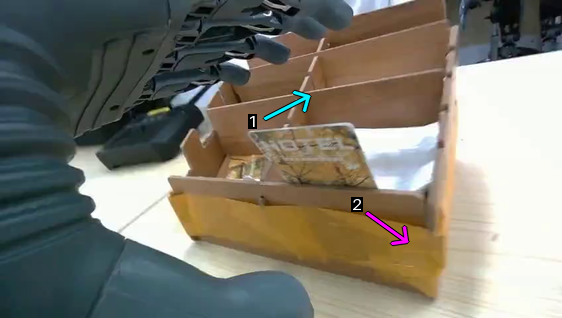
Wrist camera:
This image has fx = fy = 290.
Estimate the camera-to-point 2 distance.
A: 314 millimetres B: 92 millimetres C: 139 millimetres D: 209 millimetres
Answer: C
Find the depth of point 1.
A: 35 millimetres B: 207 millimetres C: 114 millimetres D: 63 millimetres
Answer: B
